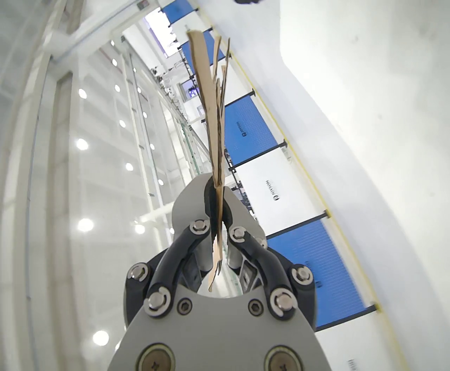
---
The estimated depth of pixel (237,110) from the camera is 3.6 m.
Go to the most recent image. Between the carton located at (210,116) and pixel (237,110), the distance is 3.9 m.
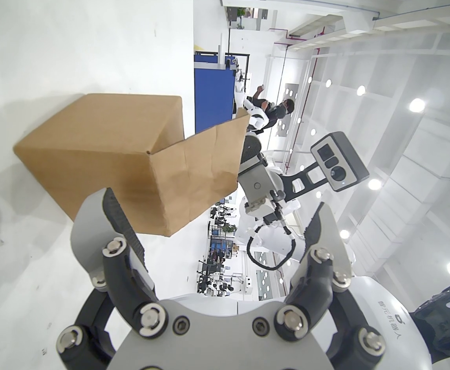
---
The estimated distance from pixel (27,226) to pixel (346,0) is 6.8 m.
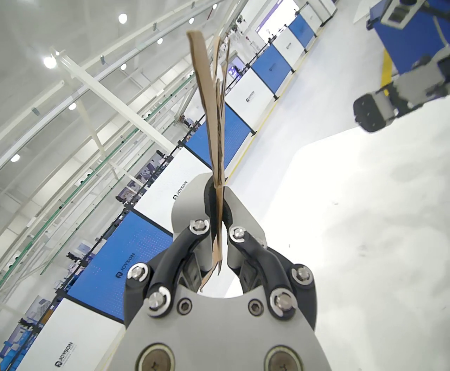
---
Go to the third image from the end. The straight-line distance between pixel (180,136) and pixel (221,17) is 4.0 m.
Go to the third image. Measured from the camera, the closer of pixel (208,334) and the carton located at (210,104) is pixel (208,334).
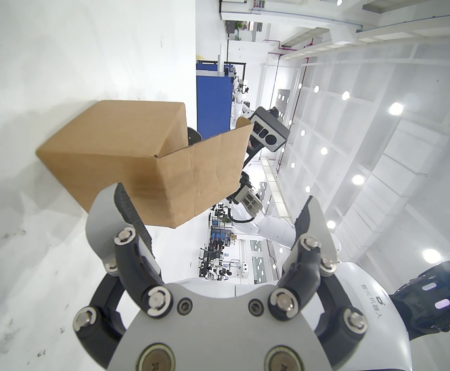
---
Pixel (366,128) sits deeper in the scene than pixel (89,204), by 4.0 m.
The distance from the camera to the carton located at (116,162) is 0.1 m.
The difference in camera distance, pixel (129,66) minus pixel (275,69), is -6.0 m.
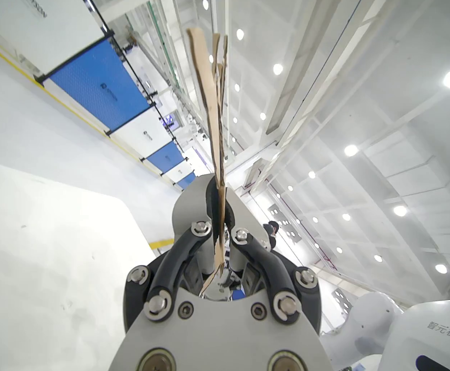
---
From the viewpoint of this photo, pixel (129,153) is 4.0 m away.
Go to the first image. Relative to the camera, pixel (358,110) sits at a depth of 0.4 m.
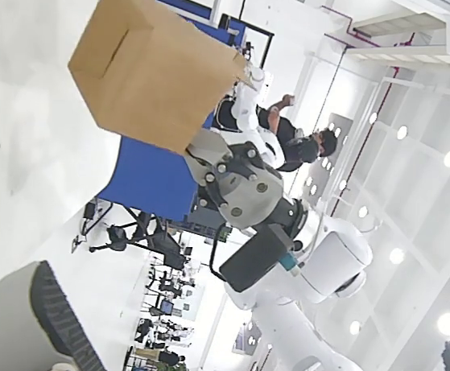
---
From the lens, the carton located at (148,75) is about 0.3 m away.
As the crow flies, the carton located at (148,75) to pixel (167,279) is 6.5 m.
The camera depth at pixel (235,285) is 0.3 m.
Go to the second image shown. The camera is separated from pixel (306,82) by 6.6 m.
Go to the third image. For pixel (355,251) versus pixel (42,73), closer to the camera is pixel (355,251).
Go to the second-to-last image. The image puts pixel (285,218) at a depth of 7.5 m.
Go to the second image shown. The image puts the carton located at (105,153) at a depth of 0.1 m.
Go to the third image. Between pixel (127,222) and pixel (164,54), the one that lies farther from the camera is pixel (164,54).
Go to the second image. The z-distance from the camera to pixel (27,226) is 0.1 m.
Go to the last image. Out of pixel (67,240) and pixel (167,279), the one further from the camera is pixel (167,279).
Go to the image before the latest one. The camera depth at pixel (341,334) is 0.4 m.
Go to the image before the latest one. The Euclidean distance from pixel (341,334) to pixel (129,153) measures 4.6 m.
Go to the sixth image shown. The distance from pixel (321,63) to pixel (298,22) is 0.8 m.
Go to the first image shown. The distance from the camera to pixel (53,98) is 4.3 m.
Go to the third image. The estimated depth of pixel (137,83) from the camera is 4.9 m.
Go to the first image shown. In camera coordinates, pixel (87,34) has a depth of 4.3 m.
